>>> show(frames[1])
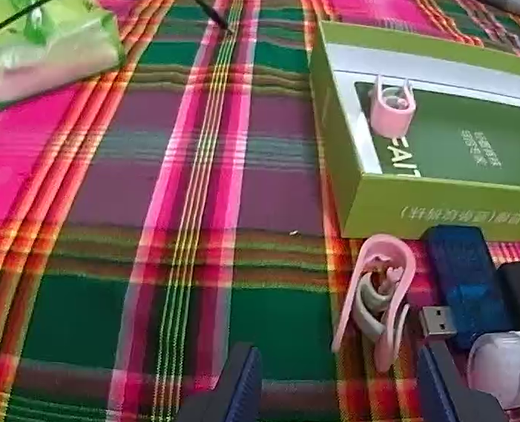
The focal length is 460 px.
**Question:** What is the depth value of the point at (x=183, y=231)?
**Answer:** 185 millimetres.

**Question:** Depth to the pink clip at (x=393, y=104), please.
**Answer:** 242 millimetres.

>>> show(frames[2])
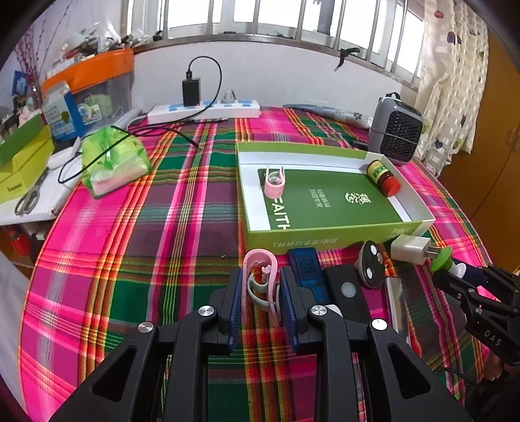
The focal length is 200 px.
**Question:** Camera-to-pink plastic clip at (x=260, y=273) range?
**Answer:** 126 millimetres.

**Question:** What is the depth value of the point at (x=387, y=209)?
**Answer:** 235 millimetres.

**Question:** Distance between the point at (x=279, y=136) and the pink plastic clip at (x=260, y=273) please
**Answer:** 272 millimetres.

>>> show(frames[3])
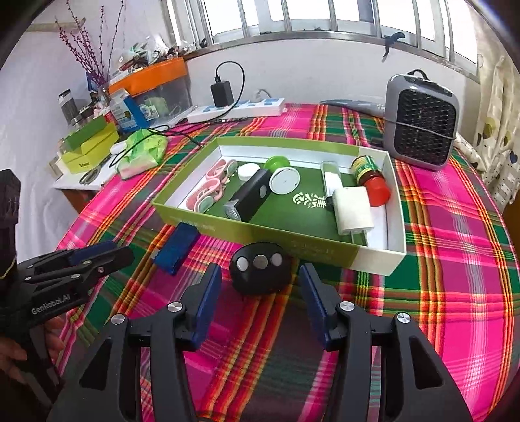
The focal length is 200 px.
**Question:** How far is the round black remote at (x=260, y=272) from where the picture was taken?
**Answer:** 140 millimetres.

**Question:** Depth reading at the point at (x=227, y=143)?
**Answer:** 277 millimetres.

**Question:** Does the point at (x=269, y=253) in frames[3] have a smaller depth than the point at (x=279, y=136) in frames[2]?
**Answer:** Yes.

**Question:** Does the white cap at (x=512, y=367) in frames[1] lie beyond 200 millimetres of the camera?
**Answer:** No.

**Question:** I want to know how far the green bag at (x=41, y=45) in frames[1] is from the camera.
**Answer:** 224 millimetres.

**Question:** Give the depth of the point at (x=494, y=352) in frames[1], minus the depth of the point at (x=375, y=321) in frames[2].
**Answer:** 64 millimetres.

